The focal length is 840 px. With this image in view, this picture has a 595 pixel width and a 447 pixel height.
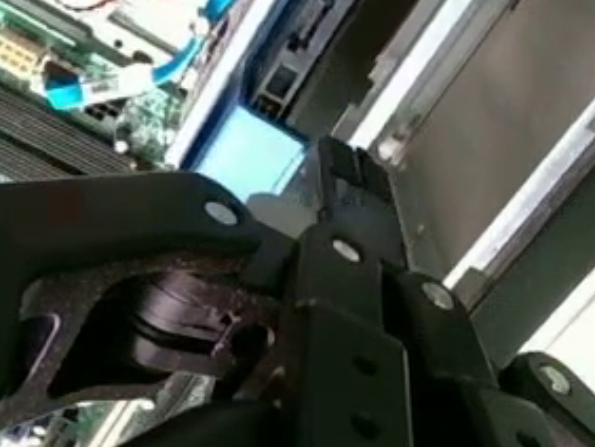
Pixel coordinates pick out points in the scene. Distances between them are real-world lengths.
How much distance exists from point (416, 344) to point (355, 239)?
22mm

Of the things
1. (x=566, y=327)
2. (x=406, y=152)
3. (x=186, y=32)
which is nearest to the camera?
(x=186, y=32)

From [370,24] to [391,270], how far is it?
8.9 cm

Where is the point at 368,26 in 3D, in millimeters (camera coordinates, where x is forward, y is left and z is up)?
(203, -17, 47)

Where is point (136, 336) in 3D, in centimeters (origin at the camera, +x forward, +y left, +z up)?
(11.0, 2.2, -1.5)

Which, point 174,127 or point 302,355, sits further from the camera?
point 174,127

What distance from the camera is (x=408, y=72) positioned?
208 millimetres

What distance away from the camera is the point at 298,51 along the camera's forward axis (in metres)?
0.206

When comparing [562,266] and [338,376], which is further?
[562,266]

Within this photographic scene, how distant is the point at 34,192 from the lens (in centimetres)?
9.8

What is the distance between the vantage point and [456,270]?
22.0 cm

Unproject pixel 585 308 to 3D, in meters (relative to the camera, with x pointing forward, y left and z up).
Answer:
(0.430, -0.148, -0.044)

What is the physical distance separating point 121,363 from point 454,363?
0.145 feet

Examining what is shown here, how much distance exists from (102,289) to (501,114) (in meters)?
0.226

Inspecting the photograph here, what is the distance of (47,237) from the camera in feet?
0.301

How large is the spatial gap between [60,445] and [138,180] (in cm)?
36.6

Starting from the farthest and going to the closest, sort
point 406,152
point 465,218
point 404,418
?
point 406,152
point 465,218
point 404,418

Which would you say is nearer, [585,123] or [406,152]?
[585,123]

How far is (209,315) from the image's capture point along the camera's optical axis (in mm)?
113

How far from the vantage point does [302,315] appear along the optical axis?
98mm

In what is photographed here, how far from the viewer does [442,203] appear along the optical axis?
30.8 centimetres

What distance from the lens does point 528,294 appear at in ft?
0.707
